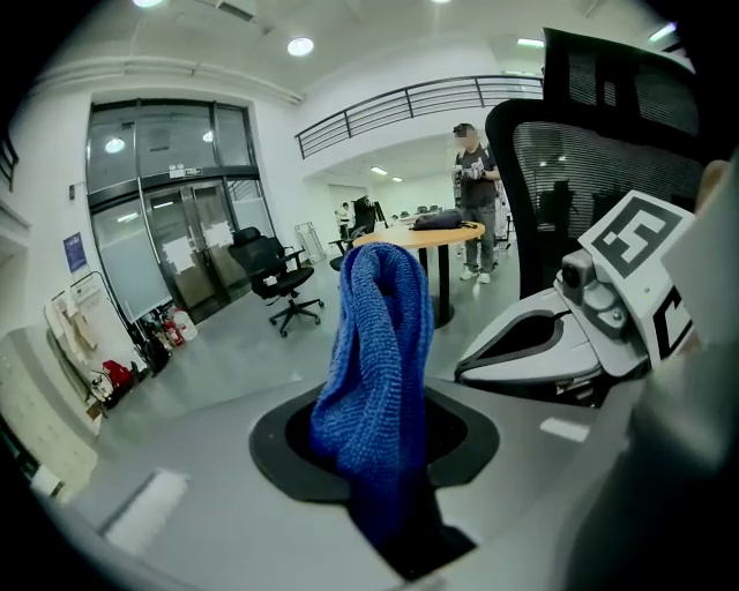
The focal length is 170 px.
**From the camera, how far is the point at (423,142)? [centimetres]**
291.3

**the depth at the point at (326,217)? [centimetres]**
481.1

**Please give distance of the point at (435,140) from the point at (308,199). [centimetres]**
335.4

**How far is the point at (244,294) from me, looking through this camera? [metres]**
3.058

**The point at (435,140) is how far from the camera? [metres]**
2.809

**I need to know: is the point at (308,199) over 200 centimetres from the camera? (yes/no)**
Yes

